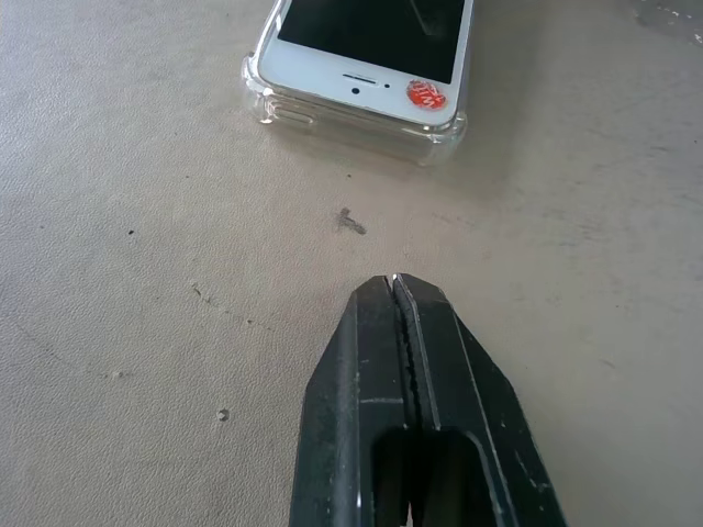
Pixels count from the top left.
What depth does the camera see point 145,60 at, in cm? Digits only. 12.8
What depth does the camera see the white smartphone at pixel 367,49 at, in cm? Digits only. 12.9
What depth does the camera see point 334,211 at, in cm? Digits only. 11.2
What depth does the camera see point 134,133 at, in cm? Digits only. 11.7
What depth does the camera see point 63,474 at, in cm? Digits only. 8.4
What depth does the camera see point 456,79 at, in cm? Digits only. 12.8
